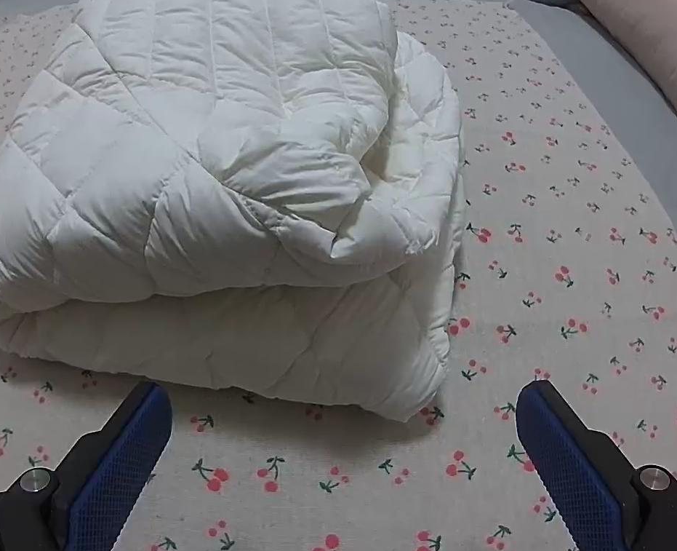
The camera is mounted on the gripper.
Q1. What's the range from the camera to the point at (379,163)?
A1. about 233 mm

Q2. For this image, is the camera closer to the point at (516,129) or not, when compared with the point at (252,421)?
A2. no

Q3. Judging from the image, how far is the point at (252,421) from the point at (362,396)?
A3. about 59 mm

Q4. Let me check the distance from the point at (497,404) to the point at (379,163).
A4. about 144 mm

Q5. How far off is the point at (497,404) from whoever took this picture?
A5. about 224 mm

